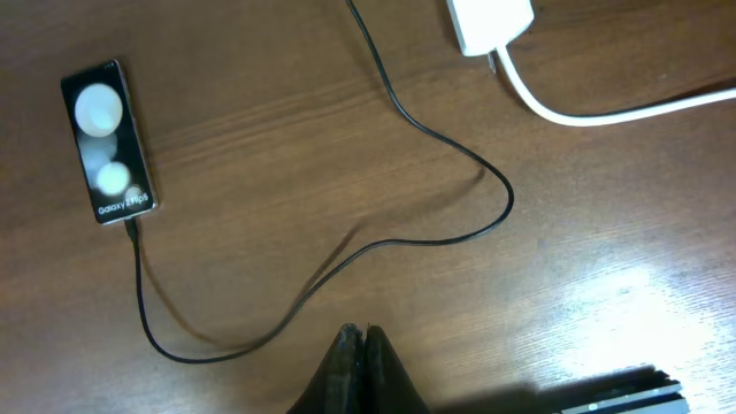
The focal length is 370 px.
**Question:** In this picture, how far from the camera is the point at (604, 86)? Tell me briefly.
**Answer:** The point at (604, 86) sits about 34.2 centimeters away.

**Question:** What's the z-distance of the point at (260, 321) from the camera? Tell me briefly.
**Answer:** It's 37.9 centimeters away.

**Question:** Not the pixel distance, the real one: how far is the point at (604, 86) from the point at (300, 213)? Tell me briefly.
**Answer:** I'd say 31.1 centimeters.

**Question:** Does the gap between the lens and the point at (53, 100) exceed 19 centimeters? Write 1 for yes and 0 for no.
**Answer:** 1

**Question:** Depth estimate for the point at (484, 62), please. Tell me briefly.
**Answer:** 35.5 centimeters, roughly.

